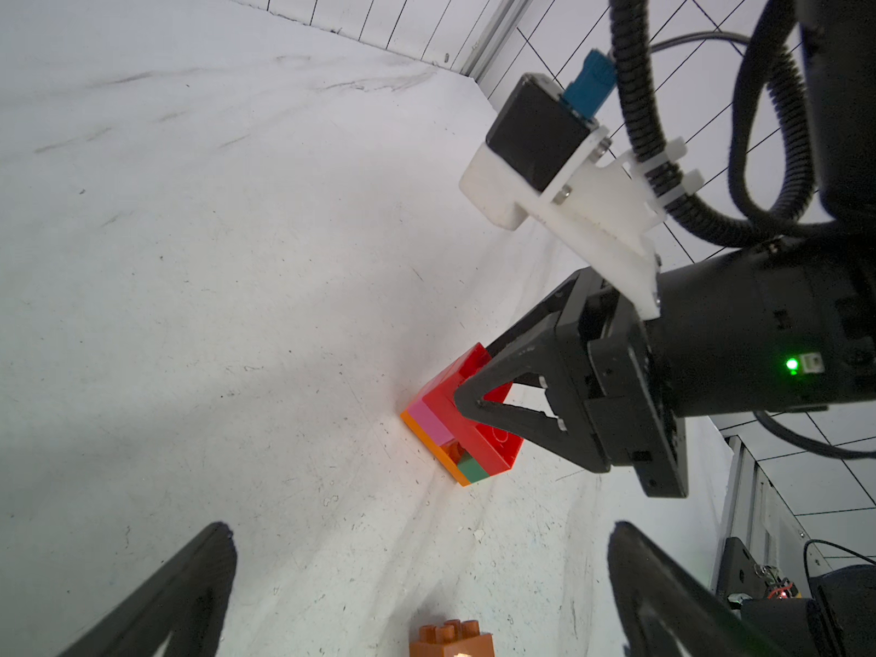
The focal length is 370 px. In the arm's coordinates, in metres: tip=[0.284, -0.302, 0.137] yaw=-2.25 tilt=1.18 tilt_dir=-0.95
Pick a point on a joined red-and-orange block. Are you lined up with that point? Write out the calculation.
Joined red-and-orange block: pixel (471, 448)
Where the gripper would land if lowered straight down: (285, 576)
Error right in the picture ≈ 0.092 m
Error up in the picture ≈ 0.065 m
Picture right, in the arm's axes = (cos(yaw), sin(yaw)) = (cos(-2.25), sin(-2.25)) = (-0.628, -0.778)
Picture up, in the arm's axes = (-sin(yaw), cos(yaw)) = (0.778, -0.628)
Move = error right × picture right + error up × picture up = 0.092 × (-0.628, -0.778) + 0.065 × (0.778, -0.628) = (-0.007, -0.112) m
Goal = tip + move = (0.284, -0.302) + (-0.007, -0.112) = (0.277, -0.414) m
Distance to move = √((-0.007)² + (-0.112)²) = 0.112 m
Lined up (within 0.02 m)? 0.112 ≥ 0.02, so no
